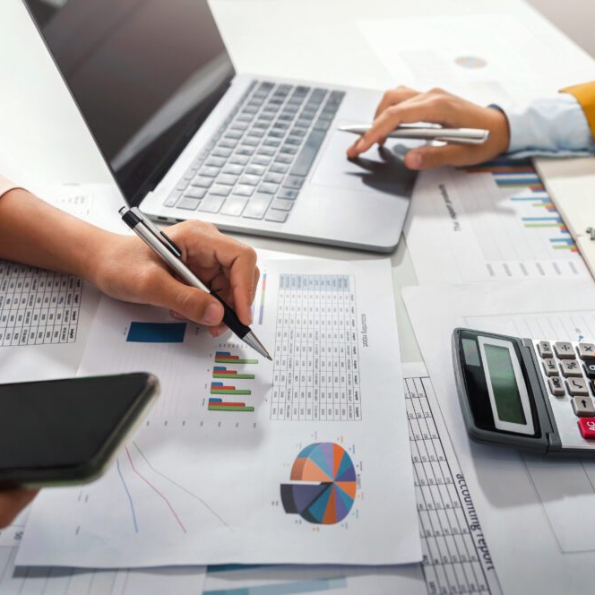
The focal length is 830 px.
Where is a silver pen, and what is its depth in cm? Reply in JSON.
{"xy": [184, 272], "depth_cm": 55.9}
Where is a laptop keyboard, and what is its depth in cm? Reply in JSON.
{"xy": [260, 154], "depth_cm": 72.2}
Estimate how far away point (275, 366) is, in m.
0.551
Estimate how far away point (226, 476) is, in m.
0.483
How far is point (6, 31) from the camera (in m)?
0.948
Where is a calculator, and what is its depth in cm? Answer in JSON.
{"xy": [565, 402], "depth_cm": 52.9}
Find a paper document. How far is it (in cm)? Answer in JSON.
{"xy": [251, 435], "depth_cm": 50.6}
